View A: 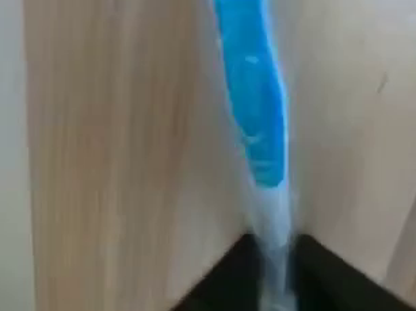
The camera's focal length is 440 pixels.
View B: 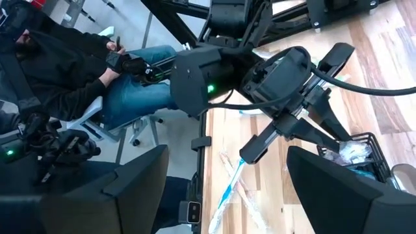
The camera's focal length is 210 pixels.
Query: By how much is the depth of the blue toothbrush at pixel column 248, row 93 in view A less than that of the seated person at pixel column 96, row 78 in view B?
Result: 110.3 centimeters
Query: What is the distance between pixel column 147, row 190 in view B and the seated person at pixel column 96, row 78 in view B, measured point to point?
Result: 129.0 centimeters
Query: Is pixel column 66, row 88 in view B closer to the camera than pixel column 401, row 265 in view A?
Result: nope
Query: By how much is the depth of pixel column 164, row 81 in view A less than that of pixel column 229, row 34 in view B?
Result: 18.5 centimeters
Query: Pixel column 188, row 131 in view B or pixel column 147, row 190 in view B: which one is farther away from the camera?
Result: pixel column 188, row 131 in view B
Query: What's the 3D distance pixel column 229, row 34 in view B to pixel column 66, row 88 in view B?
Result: 115.7 centimeters
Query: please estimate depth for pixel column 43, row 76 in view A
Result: 9.0 centimeters
